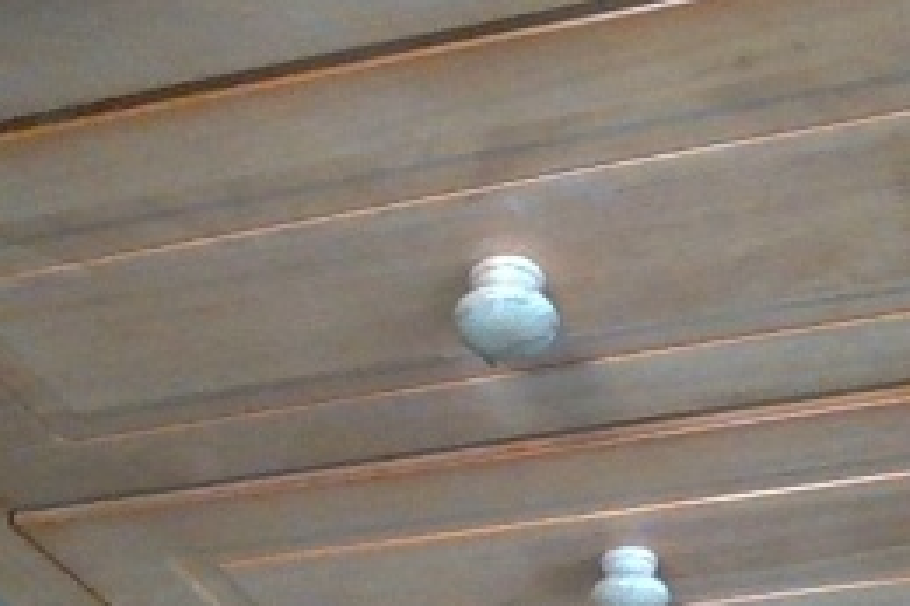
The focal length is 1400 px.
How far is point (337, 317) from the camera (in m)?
0.35
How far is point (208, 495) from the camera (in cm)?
41.7
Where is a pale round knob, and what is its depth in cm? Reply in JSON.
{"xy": [505, 320], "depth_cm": 32.1}
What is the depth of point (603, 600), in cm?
44.7
